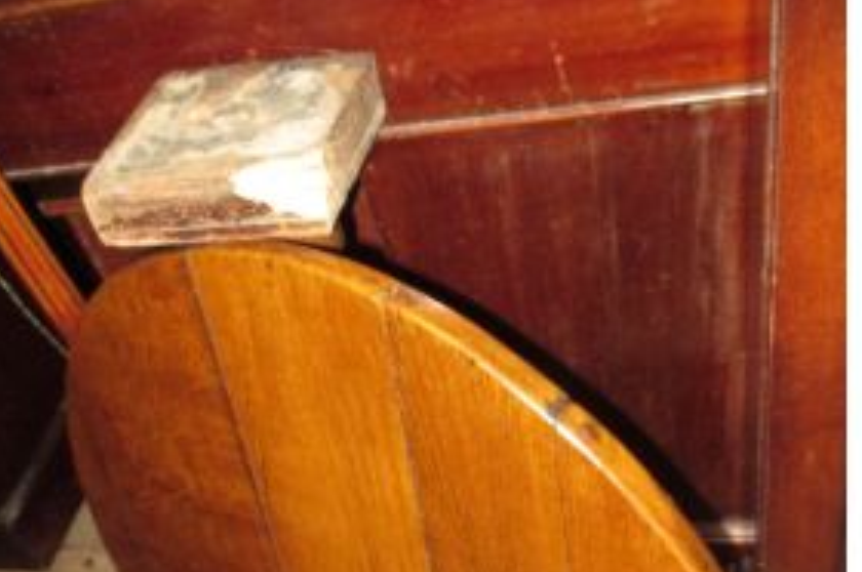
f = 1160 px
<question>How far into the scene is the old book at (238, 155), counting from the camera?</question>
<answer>Estimated at 90.4 centimetres.</answer>
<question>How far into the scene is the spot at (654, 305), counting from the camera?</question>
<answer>Estimated at 131.0 centimetres.</answer>
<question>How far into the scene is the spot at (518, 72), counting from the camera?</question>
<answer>Estimated at 109.0 centimetres.</answer>
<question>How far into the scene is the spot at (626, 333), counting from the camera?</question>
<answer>Estimated at 134.9 centimetres.</answer>
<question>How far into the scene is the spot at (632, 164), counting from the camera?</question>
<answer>Estimated at 116.8 centimetres.</answer>
